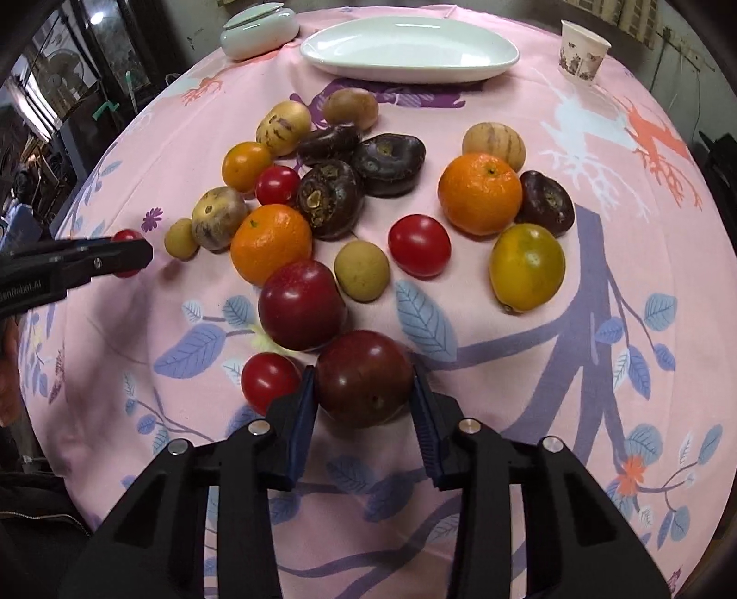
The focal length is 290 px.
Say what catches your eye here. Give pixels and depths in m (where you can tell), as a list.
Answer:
- small tomato (270, 380): 0.115 m
- dark plum (363, 377): 0.101 m
- paper cup (584, 53)
- pale green lidded dish (258, 29)
- white plate (410, 47)

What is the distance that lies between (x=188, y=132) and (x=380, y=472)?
370 millimetres

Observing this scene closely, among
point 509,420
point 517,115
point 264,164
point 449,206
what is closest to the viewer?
point 509,420

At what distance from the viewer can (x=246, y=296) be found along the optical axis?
0.510ft

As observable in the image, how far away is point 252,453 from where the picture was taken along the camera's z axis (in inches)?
2.52

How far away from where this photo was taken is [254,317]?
0.490ft

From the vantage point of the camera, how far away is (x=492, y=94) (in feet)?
0.671

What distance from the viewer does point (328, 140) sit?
15.8cm

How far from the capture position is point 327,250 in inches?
6.29

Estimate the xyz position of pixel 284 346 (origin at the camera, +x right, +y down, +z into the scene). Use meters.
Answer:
(-0.038, 0.021, 0.122)

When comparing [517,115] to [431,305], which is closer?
[431,305]

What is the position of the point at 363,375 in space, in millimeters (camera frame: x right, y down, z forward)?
(-2, 27, 101)

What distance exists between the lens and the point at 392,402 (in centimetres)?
10.3

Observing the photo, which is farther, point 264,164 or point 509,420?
point 264,164

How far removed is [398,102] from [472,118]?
0.218 feet

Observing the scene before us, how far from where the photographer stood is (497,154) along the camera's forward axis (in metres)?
0.138

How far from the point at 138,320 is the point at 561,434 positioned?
10.89 inches

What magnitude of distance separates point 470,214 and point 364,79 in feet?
0.626
